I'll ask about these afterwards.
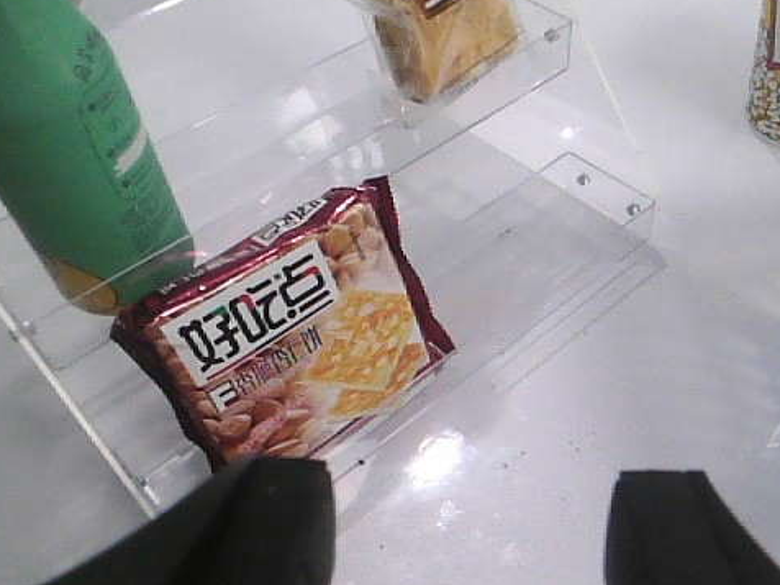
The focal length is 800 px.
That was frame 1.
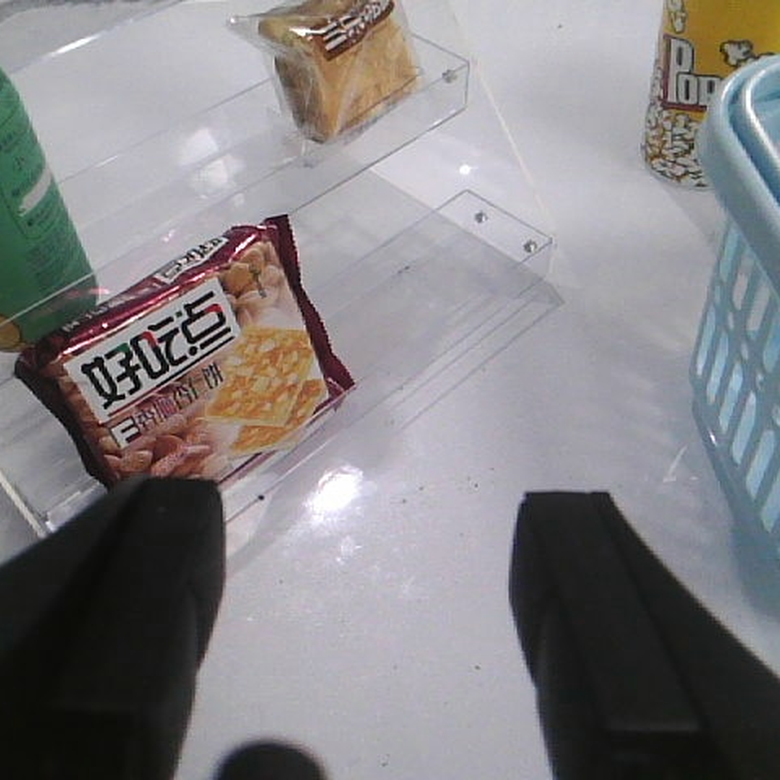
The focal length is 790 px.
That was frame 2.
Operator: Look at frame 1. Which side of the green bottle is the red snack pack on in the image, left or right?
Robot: Right.
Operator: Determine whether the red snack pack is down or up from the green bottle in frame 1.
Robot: Down.
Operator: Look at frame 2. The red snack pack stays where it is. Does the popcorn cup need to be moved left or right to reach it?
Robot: Left.
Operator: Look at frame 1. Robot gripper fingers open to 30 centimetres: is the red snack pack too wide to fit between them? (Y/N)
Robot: N.
